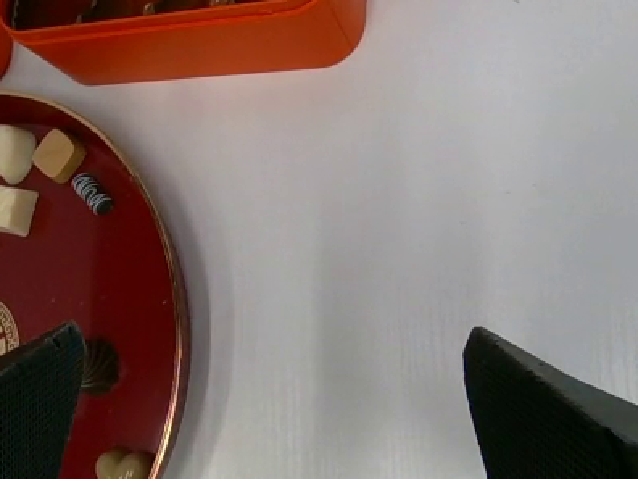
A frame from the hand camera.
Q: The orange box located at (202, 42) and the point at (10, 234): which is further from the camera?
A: The point at (10, 234) is the farther one.
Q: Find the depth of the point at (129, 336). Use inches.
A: Maybe 12.7 inches.
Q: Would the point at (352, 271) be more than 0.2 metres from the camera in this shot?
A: Yes
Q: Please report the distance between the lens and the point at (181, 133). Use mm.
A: The point at (181, 133) sits about 344 millimetres away.
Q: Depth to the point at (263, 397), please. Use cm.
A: The point at (263, 397) sits about 30.0 centimetres away.
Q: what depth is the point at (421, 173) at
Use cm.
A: Somewhere near 30.0 centimetres.
